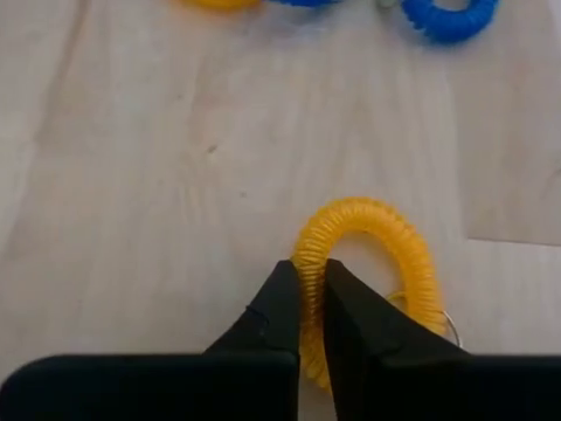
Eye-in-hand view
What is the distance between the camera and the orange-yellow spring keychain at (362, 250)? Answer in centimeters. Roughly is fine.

12 cm

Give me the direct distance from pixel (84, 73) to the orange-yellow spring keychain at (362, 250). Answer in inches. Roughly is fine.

4 in

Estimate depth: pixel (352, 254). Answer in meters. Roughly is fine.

0.12 m

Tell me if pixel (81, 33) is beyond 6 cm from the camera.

yes

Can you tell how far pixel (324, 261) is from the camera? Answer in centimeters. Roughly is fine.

10 cm

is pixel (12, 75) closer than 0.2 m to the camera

yes

